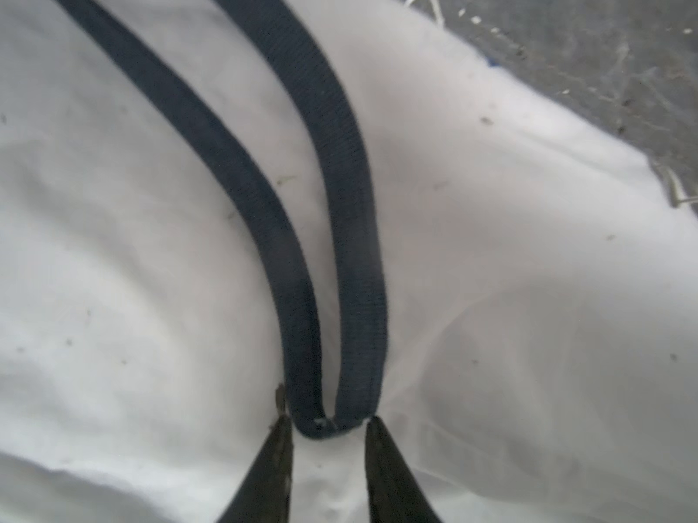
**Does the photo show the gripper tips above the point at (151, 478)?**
Yes.

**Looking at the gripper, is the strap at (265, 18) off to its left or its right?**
Left.

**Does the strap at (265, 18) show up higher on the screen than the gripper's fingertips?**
Yes.

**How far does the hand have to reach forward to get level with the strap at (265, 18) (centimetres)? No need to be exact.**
~7 cm.

